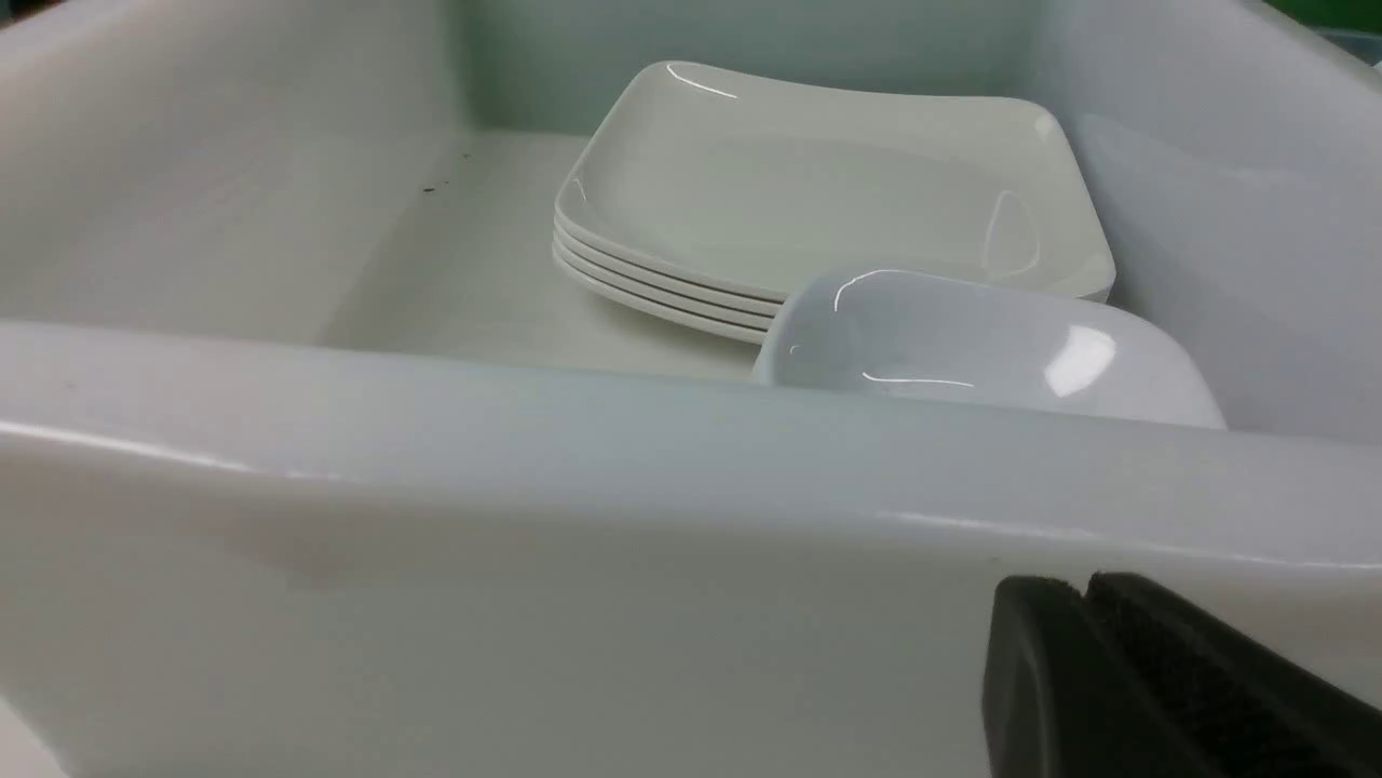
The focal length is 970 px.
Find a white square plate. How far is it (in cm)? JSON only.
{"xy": [756, 182], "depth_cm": 48.5}
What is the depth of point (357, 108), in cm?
44.2
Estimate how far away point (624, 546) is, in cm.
13.4
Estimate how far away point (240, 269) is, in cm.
35.5
